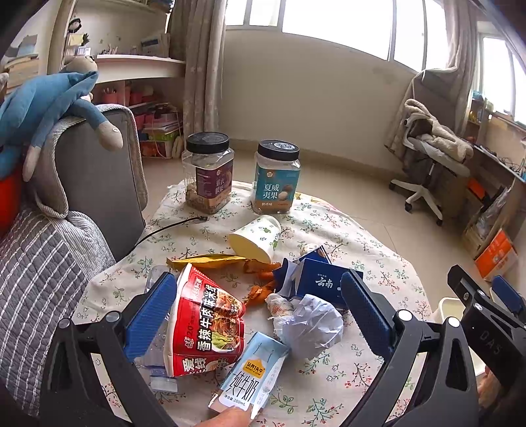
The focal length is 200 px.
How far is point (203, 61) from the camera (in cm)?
102.7
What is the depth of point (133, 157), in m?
0.386
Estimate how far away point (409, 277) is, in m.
0.354
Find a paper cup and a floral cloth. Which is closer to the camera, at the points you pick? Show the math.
Paper cup: at (254, 240), depth ≈ 33.6 cm
Floral cloth: at (324, 378), depth ≈ 20.0 cm
Comparison: 20.0 < 33.6
Closer: floral cloth
